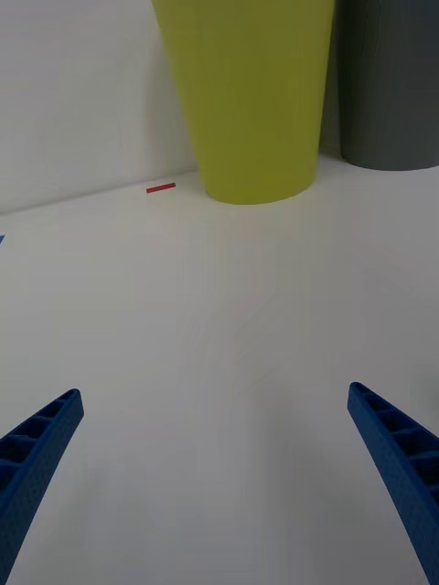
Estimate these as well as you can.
* **camera-to-spot at <122, 163> distance:** 56.4cm
* **range to the spot at <176, 435>:** 22.9cm
* **the spot at <122, 163> to the spot at <176, 435> straight line:** 46.5cm
* **measured depth of the spot at <18, 169>:** 54.4cm
